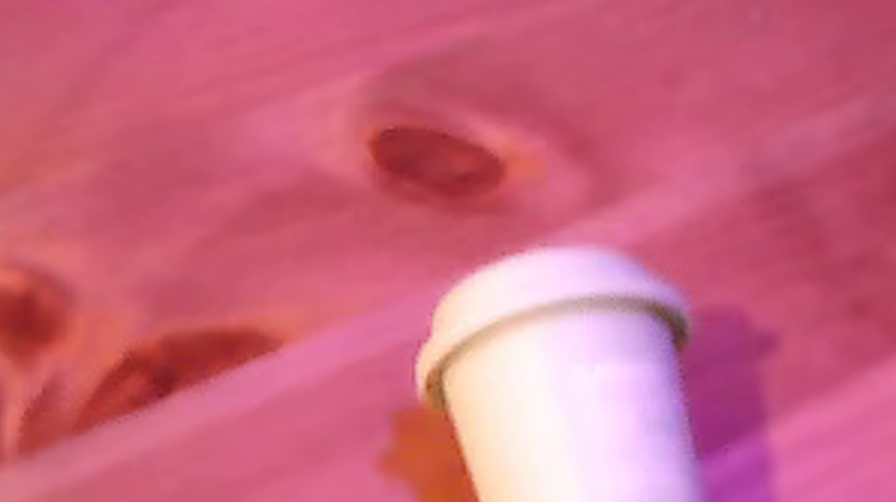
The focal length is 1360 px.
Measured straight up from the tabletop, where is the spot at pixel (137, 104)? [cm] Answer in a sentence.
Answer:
It's 0.0 cm up.
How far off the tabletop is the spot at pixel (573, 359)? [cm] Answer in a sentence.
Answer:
It's 3.0 cm up.
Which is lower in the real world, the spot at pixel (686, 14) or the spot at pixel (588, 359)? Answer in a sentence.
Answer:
It's the spot at pixel (686, 14).
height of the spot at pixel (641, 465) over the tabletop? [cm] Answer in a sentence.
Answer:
It's 2.6 cm up.
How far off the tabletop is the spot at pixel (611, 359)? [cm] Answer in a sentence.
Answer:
Its height is 3.0 cm.
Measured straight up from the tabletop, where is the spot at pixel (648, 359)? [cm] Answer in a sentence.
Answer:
Its height is 2.8 cm.
